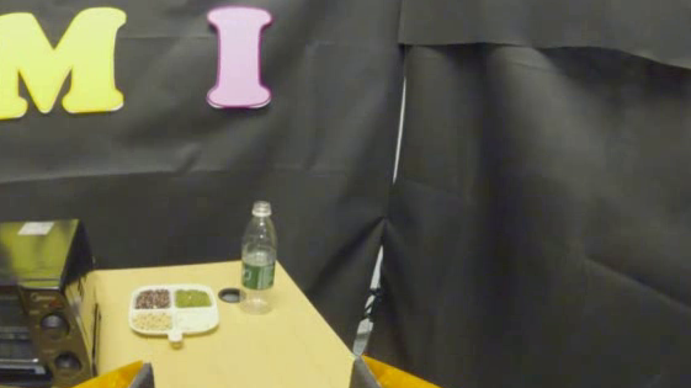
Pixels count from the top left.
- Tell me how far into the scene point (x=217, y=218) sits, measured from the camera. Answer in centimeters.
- 96 centimeters
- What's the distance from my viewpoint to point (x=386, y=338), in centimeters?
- 114 centimeters
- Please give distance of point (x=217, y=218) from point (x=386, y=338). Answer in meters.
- 0.66 meters
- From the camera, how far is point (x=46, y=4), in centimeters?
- 63 centimeters
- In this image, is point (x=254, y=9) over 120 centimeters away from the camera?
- no
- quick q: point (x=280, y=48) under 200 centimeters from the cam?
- yes
